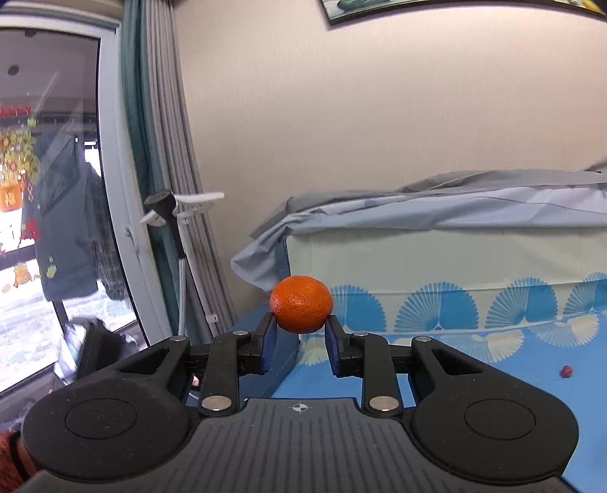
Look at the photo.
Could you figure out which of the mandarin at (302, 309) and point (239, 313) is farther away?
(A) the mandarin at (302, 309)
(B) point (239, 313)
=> (B) point (239, 313)
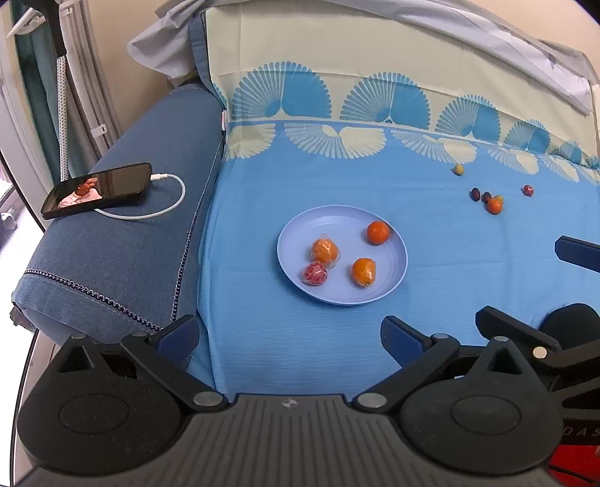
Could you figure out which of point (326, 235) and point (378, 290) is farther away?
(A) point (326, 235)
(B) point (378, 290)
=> (A) point (326, 235)
